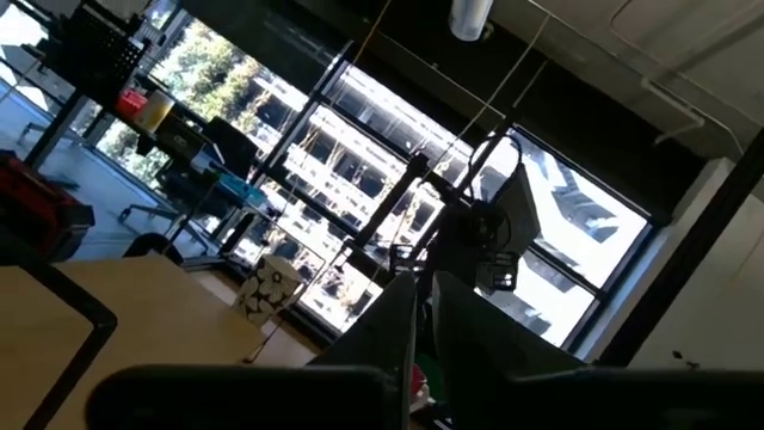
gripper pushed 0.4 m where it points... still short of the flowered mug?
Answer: No
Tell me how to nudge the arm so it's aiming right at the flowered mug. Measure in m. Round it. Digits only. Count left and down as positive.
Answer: (0.15, 0.19)
